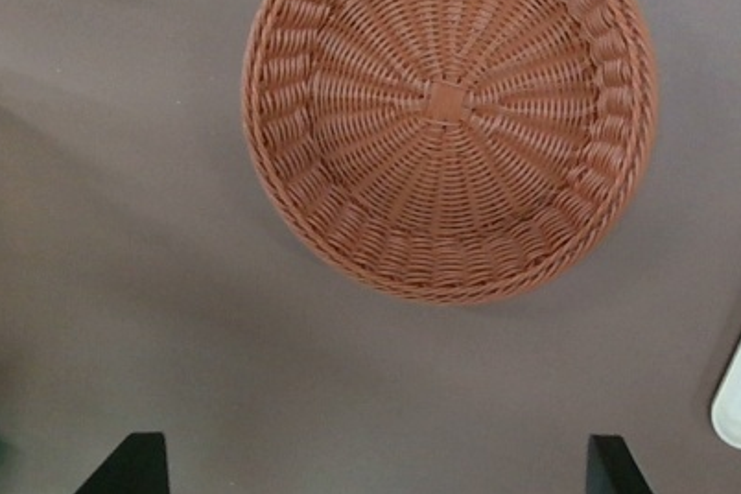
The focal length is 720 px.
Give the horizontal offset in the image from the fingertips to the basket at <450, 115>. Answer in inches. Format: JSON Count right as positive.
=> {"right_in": 1.0}
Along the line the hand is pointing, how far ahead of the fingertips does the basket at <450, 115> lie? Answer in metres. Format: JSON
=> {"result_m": 0.393}
